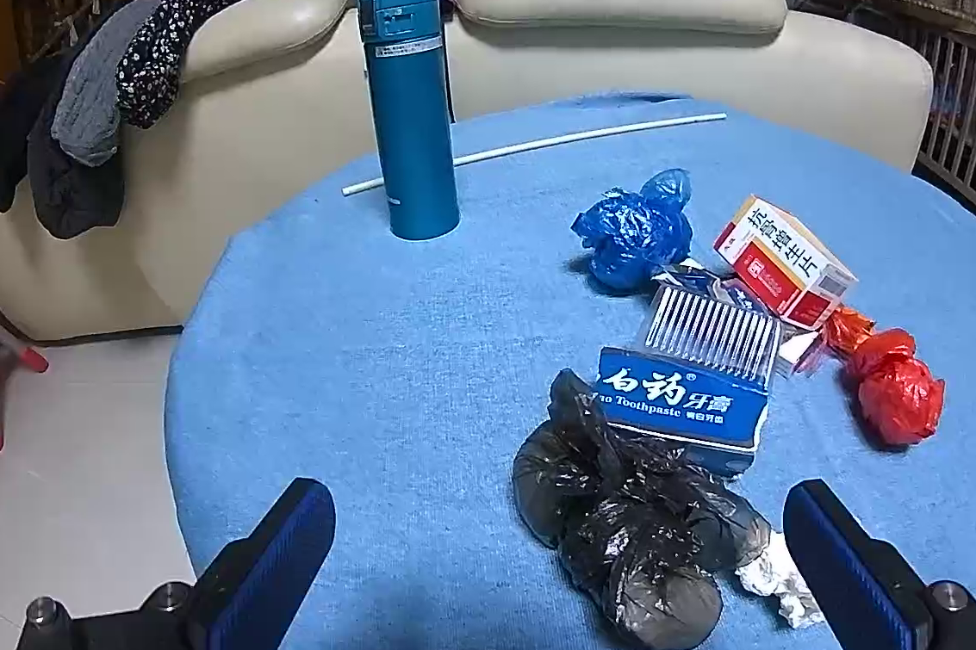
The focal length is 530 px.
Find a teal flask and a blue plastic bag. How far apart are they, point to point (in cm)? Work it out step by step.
Teal flask: at (409, 110), depth ≈ 38.6 cm
Blue plastic bag: at (630, 232), depth ≈ 35.8 cm
Offset across the image ≈ 20.0 cm
Depth offset = 38.6 − 35.8 = 2.8 cm
Straight-line distance = √(offset across the image² + depth offset²) = √(20.0² + 2.8²) = 20.2 cm
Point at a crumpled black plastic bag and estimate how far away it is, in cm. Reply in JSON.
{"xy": [633, 532], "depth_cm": 18.4}
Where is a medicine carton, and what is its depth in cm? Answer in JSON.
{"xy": [785, 262], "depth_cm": 30.2}
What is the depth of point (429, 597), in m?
0.209
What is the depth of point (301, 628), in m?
0.190
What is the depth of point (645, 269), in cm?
36.7
